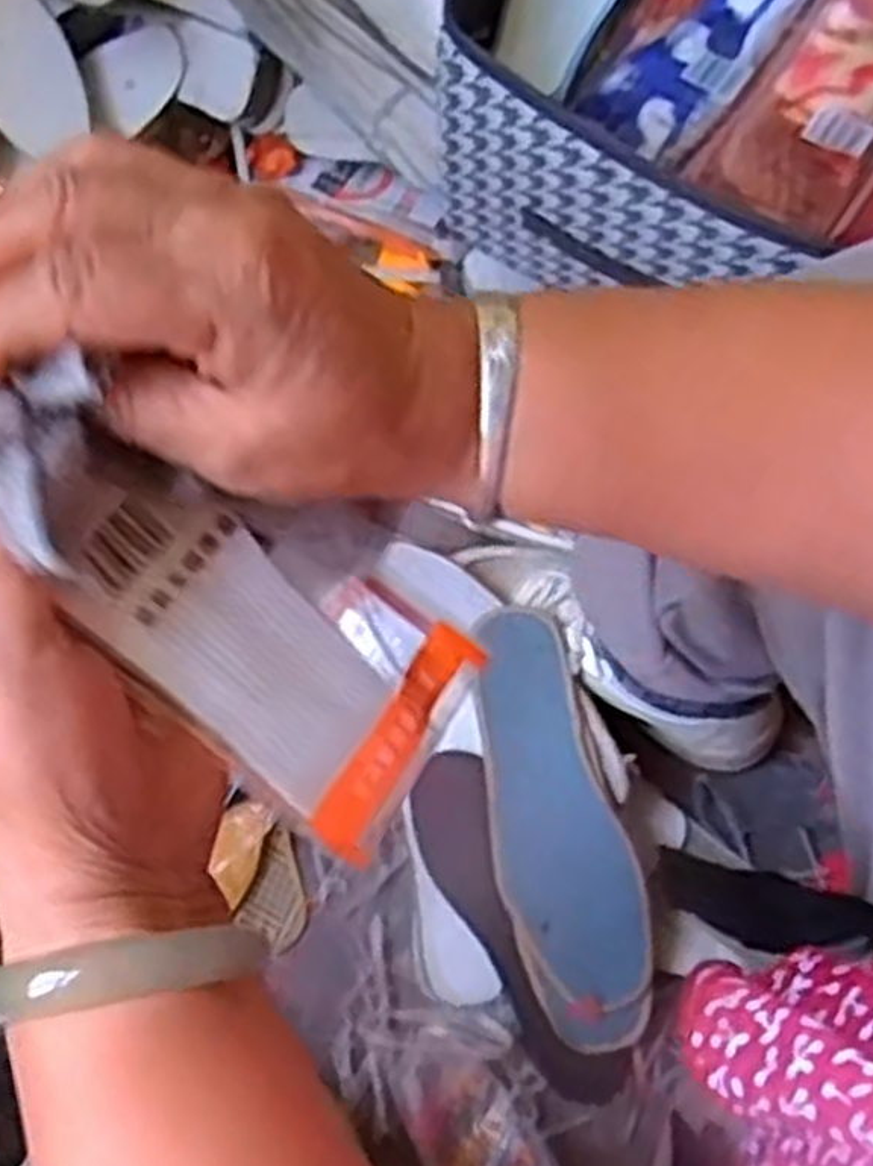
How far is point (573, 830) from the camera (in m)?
0.756
